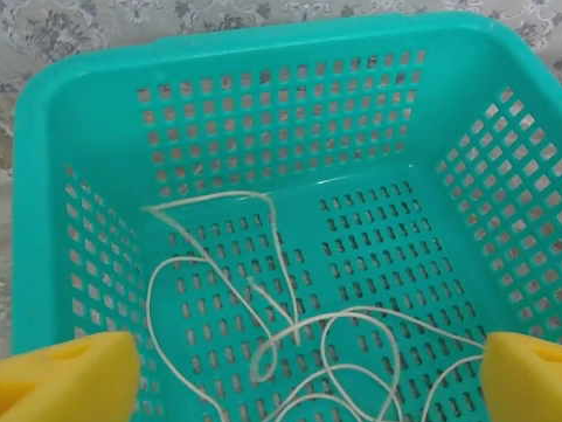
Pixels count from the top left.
- How deep is the teal basket located at (443, 185) relative to the fingertips, in the gripper's pointing direction (inches)? Digits only.
= 8.0
- Tell me the sideways offset of the teal basket located at (443, 185) relative to the end effector. Report lengths in inches. Digits only. Positive means left.
= -3.5
